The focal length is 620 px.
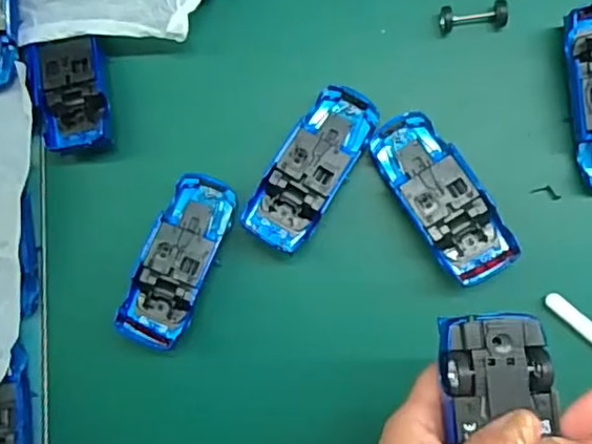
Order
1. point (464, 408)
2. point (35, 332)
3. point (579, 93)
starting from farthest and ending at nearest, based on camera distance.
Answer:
point (35, 332)
point (579, 93)
point (464, 408)

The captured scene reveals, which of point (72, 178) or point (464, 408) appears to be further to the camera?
point (72, 178)

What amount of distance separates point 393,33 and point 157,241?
24.8 centimetres

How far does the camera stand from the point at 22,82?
0.48 metres

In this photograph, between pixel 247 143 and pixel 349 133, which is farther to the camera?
pixel 247 143

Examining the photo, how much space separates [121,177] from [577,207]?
0.36m

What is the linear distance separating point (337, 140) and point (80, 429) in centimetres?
31.5

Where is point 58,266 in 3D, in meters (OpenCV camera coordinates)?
(-0.199, 0.036, 0.515)

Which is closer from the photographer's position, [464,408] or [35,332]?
[464,408]

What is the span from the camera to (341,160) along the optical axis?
1.521 ft

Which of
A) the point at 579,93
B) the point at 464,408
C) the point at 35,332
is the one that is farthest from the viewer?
the point at 35,332

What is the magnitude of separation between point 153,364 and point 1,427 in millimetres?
123

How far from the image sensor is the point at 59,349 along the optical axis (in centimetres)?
51.3

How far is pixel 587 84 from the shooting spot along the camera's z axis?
17.55 inches

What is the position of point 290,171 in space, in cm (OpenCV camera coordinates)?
(-0.5, -3.8, 46.3)

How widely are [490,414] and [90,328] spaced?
34.1 cm

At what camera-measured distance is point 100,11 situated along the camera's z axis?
478 millimetres

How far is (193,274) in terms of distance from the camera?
0.46m

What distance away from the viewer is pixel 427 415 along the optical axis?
0.32 m

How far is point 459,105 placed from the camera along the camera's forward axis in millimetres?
486

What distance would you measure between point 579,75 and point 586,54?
0.069ft

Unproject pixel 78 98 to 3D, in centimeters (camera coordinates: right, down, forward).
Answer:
(-17.3, -9.9, 48.8)

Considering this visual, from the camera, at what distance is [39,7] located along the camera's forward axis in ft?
1.60
